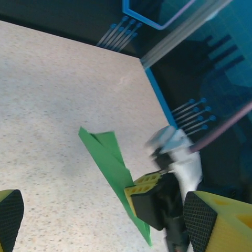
In the pointing direction, the distance still to close between the jaws and the paper plane @ (108, 158) is 186 mm.
The lateral offset of the paper plane @ (108, 158) from the gripper fingertips is 8 mm to the right.
